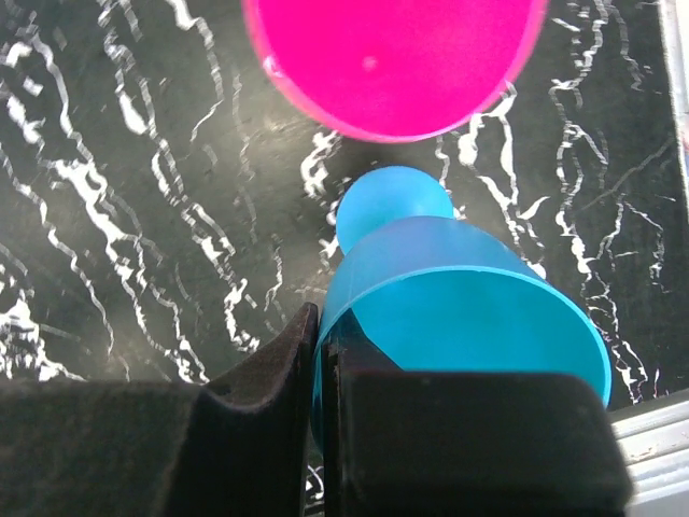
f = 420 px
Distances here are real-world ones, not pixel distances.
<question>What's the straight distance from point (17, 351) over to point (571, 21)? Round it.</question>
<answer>46 cm</answer>
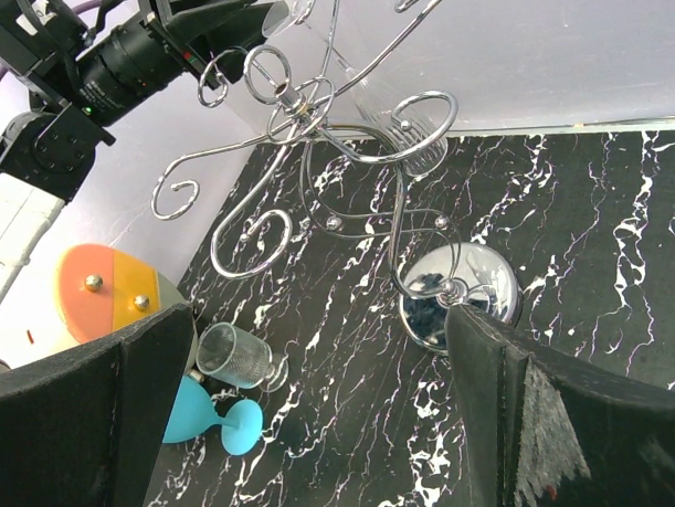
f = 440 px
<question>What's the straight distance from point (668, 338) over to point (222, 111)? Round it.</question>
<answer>84 cm</answer>
